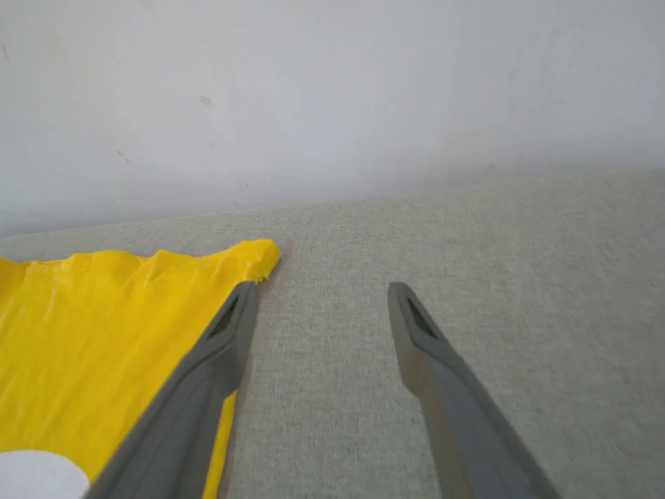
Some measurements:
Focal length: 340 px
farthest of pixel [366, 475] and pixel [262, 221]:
pixel [262, 221]
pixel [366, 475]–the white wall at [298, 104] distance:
11.0 in
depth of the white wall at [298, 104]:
11.9 in
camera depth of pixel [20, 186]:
15.9 in
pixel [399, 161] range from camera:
13.9 in
